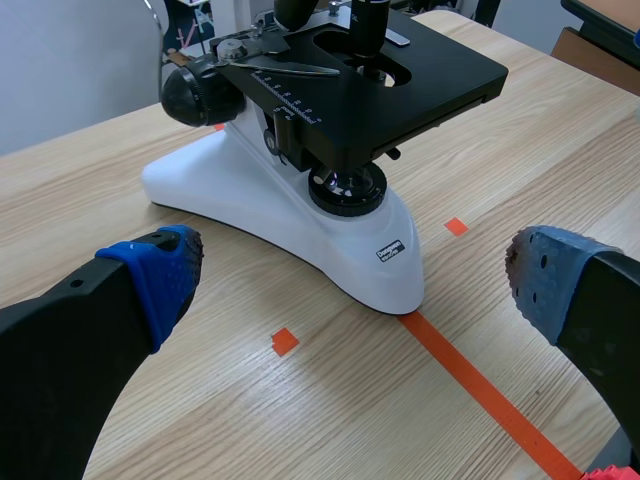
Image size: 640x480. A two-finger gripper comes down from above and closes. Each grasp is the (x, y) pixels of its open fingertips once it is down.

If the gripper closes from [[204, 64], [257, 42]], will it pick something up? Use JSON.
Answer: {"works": false, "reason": "slips"}

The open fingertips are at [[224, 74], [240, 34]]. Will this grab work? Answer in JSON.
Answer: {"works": true}

